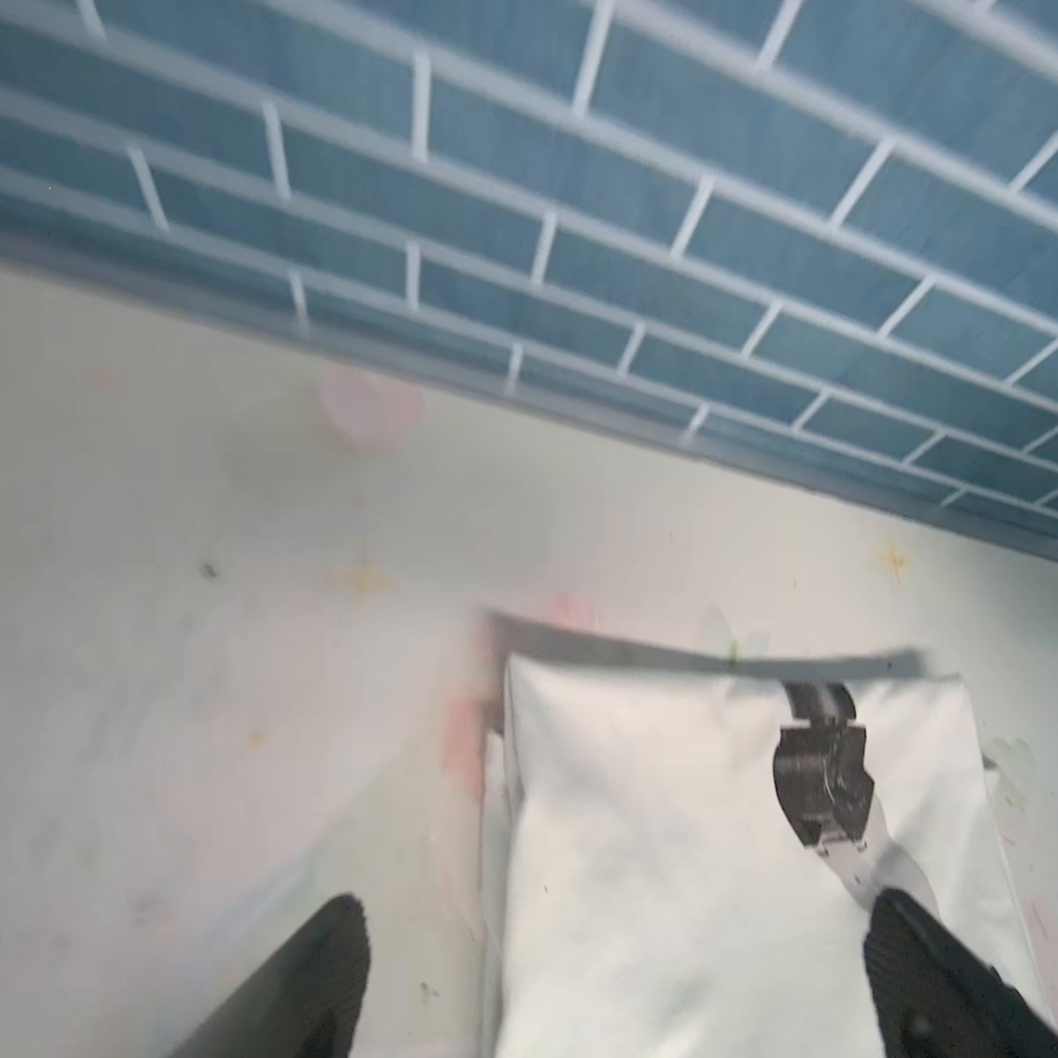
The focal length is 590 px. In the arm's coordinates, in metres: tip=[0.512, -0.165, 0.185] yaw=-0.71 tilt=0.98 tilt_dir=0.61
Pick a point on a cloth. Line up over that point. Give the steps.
Cloth: at (678, 938)
Where the gripper would land: (452, 910)
Gap right in the image ~ 0.098 m
Gap up in the image ~ -0.011 m
Image right, in the arm's axes = (cos(yaw), sin(yaw)) = (cos(-0.71), sin(-0.71)) = (0.758, -0.652)
Image up, in the arm's axes = (-sin(yaw), cos(yaw)) = (0.652, 0.758)
Move = gap right * image right + gap up * image up = 0.098 * (0.758, -0.652) + (-0.011) * (0.652, 0.758) = (0.067, -0.072) m
Goal = tip + move = (0.512, -0.165) + (0.067, -0.072) = (0.579, -0.237) m
Length of the move = sqrt(0.067**2 + (-0.072)**2) = 0.098 m
Lined up to begin with (within 0.02 m)? 0.098 >= 0.02, so no
